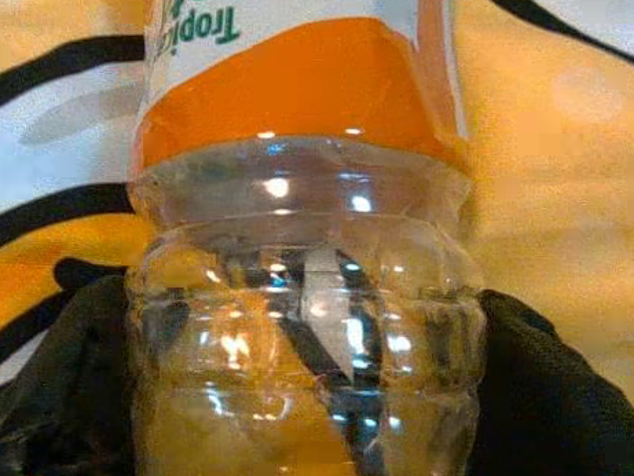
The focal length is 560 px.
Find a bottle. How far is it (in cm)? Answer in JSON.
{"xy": [305, 321], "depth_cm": 6.8}
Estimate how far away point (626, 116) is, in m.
0.101
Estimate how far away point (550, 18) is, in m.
0.107
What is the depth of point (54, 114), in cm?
10.9
